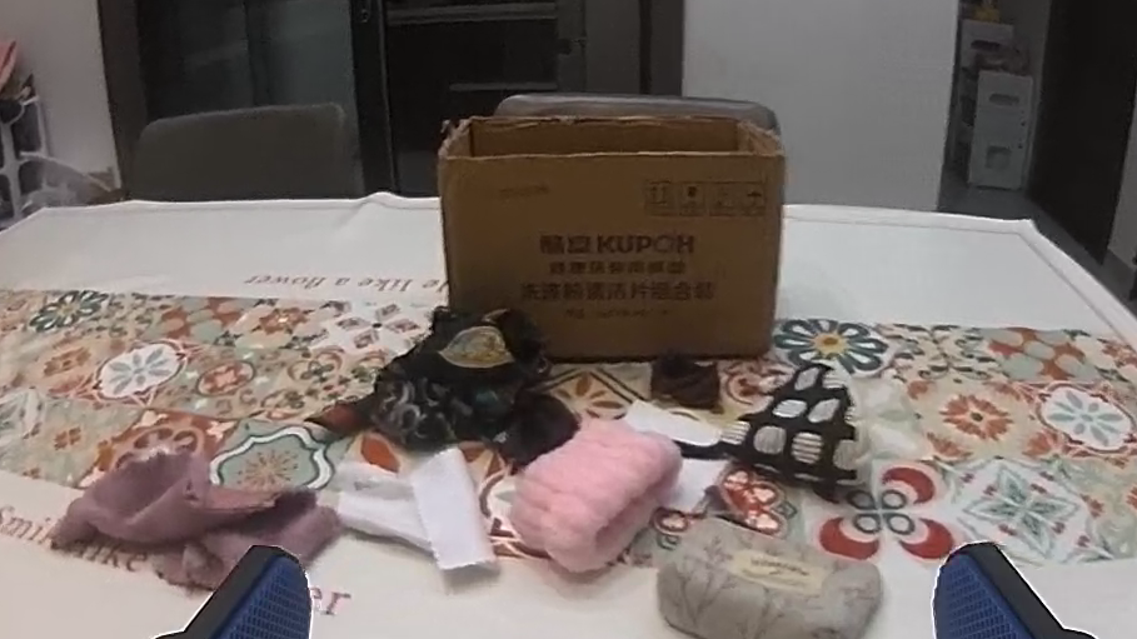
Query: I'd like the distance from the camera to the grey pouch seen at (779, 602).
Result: About 31.1 centimeters from the camera.
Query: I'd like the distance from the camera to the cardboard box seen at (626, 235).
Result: About 51.1 centimeters from the camera.
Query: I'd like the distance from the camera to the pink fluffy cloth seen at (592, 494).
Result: About 36.2 centimeters from the camera.
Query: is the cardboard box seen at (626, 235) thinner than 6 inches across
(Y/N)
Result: N
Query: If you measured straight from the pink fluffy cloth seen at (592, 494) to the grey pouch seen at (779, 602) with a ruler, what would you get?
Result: About 10.4 centimeters apart.
